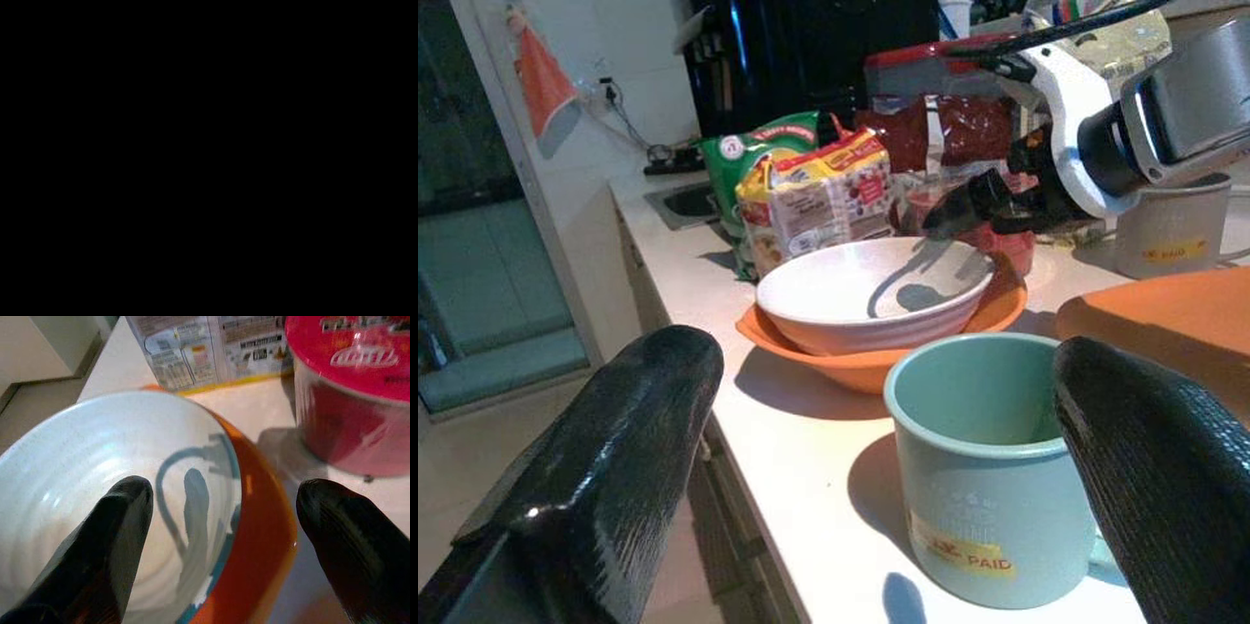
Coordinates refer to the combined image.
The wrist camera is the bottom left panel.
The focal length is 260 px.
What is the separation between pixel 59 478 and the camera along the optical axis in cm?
17.4

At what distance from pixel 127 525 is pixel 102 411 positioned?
120mm

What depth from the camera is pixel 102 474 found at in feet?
0.604

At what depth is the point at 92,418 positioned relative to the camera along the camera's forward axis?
0.566 feet

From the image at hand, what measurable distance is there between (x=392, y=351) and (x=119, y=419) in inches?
6.21

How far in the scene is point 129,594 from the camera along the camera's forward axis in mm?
77

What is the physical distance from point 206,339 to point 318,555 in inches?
7.46

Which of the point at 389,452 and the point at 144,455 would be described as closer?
the point at 389,452

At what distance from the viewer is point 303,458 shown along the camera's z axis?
19.5 cm

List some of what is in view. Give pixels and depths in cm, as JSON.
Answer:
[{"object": "red-lidded cup", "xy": [351, 394], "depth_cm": 12.6}, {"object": "printed carton", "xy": [211, 344], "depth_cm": 21.9}, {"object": "white bowl", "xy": [77, 477], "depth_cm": 17.8}]

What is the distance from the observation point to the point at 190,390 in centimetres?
26.2

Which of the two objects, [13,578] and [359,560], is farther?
[13,578]

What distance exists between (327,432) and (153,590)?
0.143 metres

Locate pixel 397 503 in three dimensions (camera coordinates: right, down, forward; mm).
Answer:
(120, 22, 163)

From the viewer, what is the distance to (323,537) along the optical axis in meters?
0.083

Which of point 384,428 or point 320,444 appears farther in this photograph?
point 320,444

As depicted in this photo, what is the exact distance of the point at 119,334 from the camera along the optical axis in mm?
373

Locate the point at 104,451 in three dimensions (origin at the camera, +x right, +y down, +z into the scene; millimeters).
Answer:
(-71, -11, 181)
